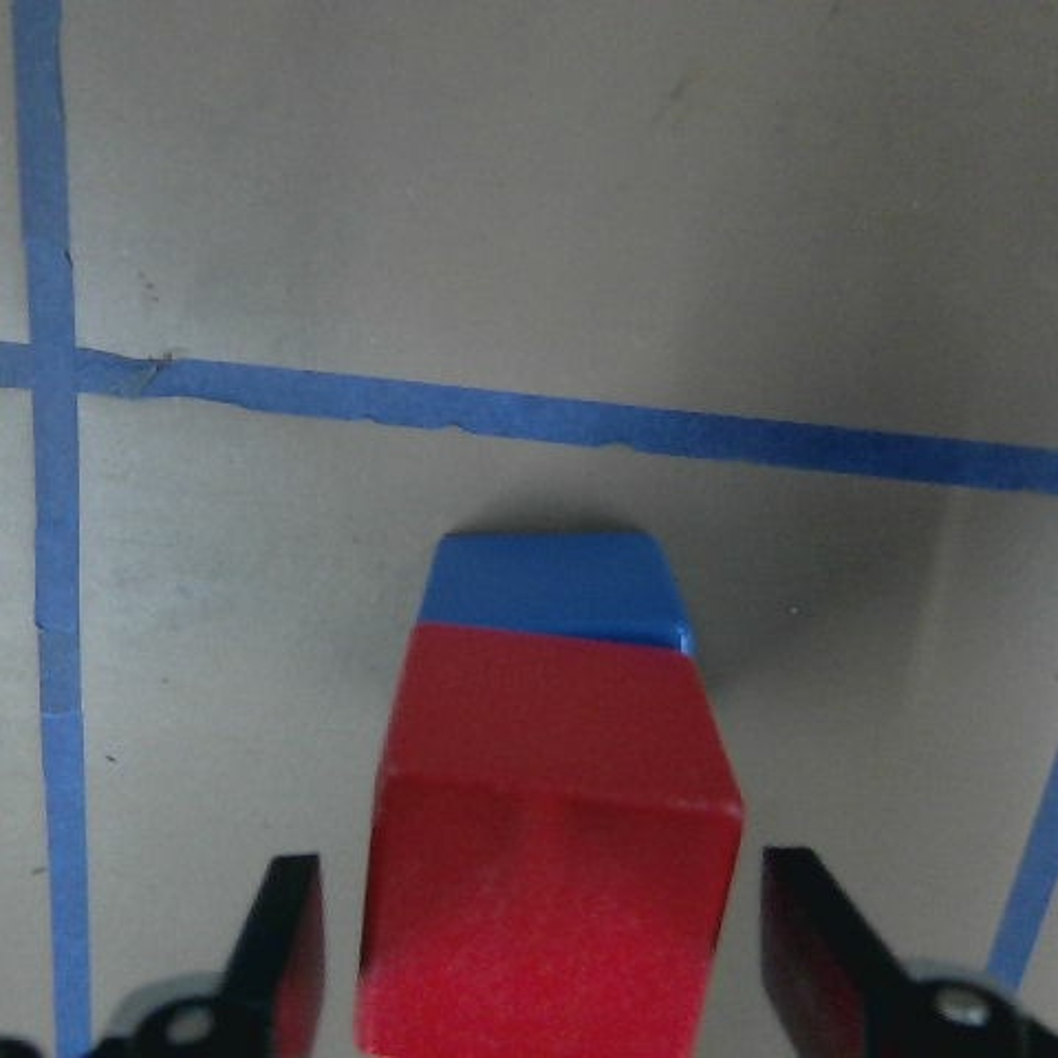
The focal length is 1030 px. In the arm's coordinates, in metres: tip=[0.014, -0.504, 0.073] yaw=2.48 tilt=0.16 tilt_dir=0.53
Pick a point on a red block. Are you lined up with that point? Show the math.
Red block: at (558, 805)
Where the gripper would land: (538, 898)
Gap right in the picture ~ 0.002 m
Gap up in the picture ~ 0.027 m
Picture right, in the arm's axes = (cos(yaw), sin(yaw)) = (cos(2.48), sin(2.48)) = (-0.789, 0.614)
Picture up, in the arm's axes = (-sin(yaw), cos(yaw)) = (-0.614, -0.789)
Move = gap right * picture right + gap up * picture up = 0.002 * (-0.789, 0.614) + 0.027 * (-0.614, -0.789) = (-0.018, -0.020) m
Goal = tip + move = (0.014, -0.504) + (-0.018, -0.020) = (-0.004, -0.524) m
Length of the move = sqrt((-0.018)**2 + (-0.020)**2) = 0.027 m
Lined up (within 0.02 m)? 0.027 >= 0.02, so no
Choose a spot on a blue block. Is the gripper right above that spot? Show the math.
Blue block: at (587, 585)
Where the gripper would land: (538, 898)
Gap right in the picture ~ 0.010 m
Gap up in the picture ~ 0.036 m
Picture right, in the arm's axes = (cos(yaw), sin(yaw)) = (cos(2.48), sin(2.48)) = (-0.789, 0.614)
Picture up, in the arm's axes = (-sin(yaw), cos(yaw)) = (-0.614, -0.789)
Move = gap right * picture right + gap up * picture up = 0.010 * (-0.789, 0.614) + 0.036 * (-0.614, -0.789) = (-0.030, -0.022) m
Goal = tip + move = (0.014, -0.504) + (-0.030, -0.022) = (-0.016, -0.526) m
Length of the move = sqrt((-0.030)**2 + (-0.022)**2) = 0.037 m
Lined up (within 0.02 m)? 0.037 >= 0.02, so no
